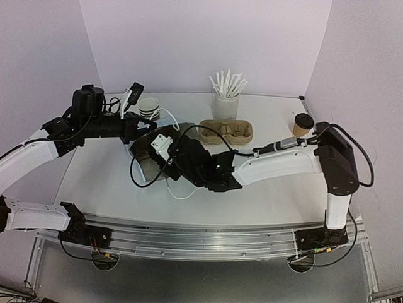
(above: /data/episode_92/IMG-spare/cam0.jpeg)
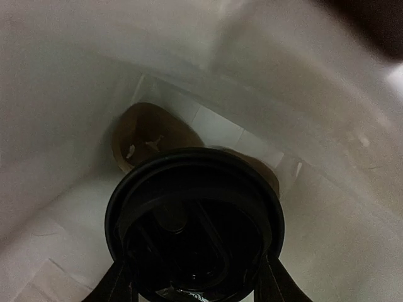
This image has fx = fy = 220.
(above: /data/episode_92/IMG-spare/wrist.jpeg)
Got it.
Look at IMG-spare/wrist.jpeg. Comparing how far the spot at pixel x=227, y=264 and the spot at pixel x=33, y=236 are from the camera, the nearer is the spot at pixel x=227, y=264.
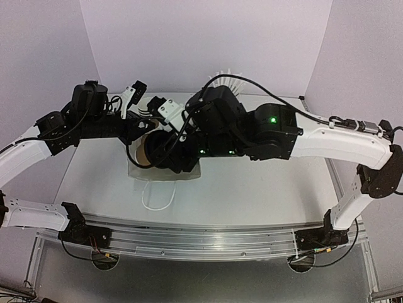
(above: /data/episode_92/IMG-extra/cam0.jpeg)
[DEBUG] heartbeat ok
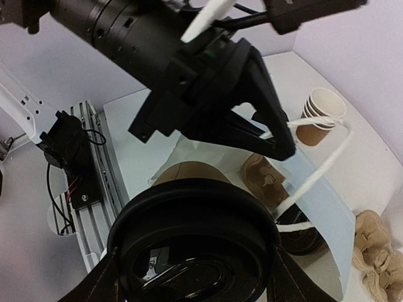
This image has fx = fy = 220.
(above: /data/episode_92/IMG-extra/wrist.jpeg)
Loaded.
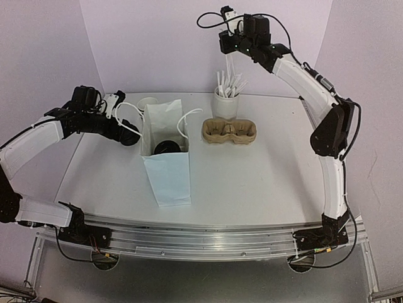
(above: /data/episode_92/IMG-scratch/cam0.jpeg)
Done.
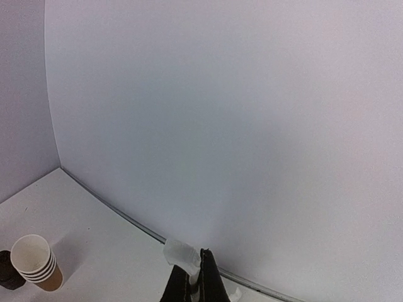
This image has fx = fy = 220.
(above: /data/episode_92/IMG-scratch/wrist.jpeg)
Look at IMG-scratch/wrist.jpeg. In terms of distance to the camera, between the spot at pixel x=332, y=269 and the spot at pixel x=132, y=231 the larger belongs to the spot at pixel x=132, y=231.
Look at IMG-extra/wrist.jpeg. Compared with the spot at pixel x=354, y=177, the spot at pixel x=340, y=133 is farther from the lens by 7.2 centimeters.
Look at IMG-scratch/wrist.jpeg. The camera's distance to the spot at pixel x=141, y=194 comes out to 51.3 centimeters.
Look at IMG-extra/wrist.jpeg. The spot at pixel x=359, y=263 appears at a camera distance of 27.5 centimeters.
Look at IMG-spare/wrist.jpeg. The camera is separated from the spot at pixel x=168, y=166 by 8.7 centimeters.
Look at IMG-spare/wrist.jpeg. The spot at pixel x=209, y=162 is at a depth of 8.7 centimeters.
